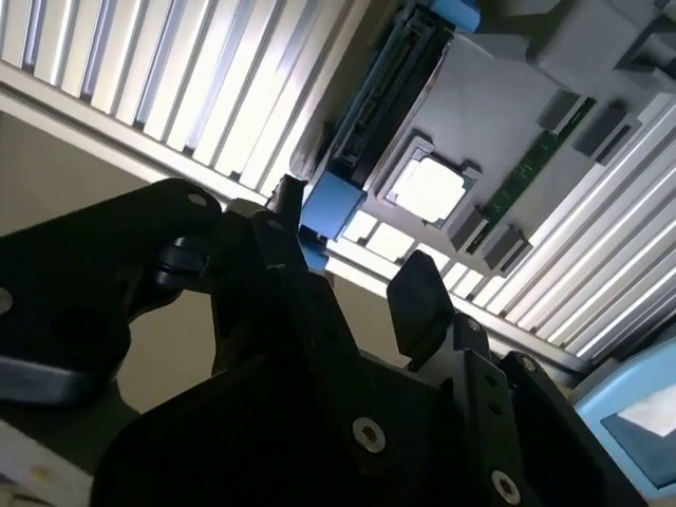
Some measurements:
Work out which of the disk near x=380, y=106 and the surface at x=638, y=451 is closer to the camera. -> The disk near x=380, y=106
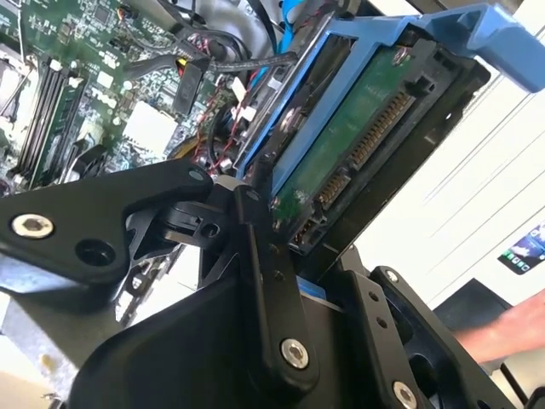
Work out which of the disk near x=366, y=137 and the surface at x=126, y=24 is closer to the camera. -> The disk near x=366, y=137
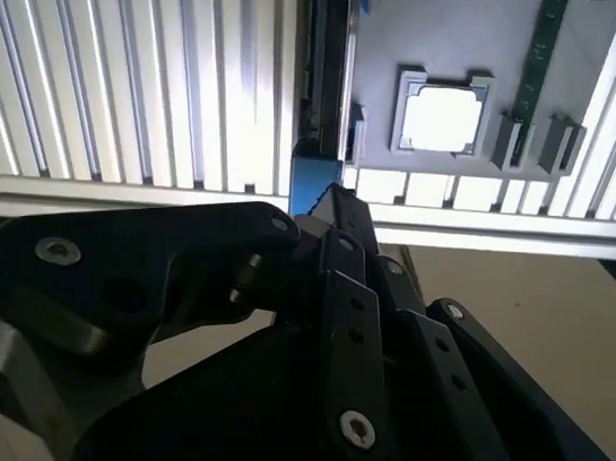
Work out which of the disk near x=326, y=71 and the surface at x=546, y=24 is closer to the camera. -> The disk near x=326, y=71
